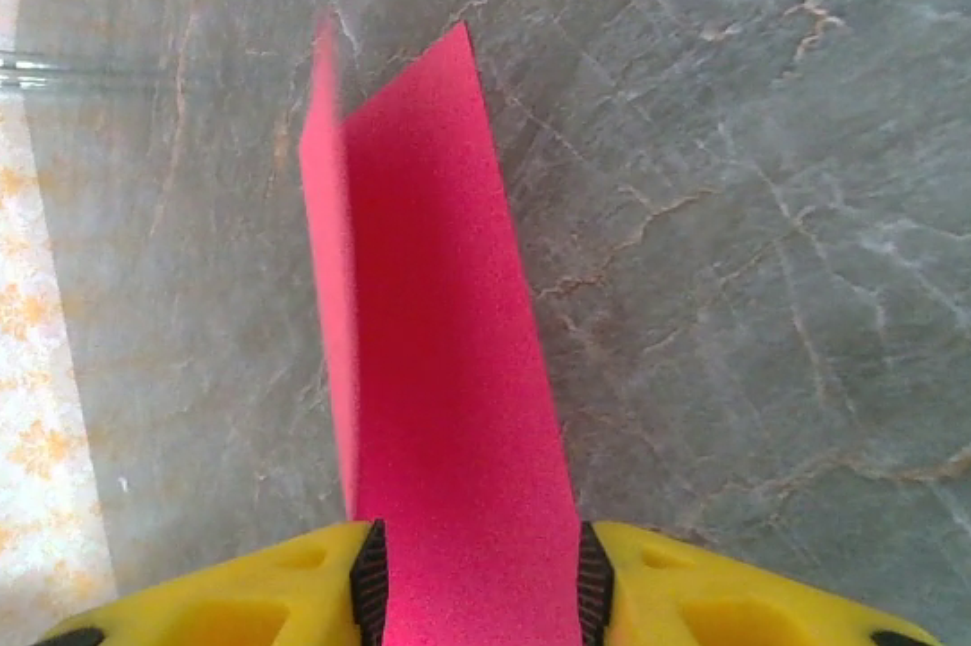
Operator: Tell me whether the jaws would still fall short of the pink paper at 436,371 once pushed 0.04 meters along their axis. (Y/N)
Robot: Y
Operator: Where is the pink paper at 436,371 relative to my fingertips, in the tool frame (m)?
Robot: The fingertips will meet the pink paper at 436,371 after a gripper-frame move of 0.013 meters to the left, 0.030 meters down and 0.094 meters forward.
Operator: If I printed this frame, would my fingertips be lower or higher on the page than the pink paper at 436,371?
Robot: In the frame, the fingertips appear lower than the pink paper at 436,371.
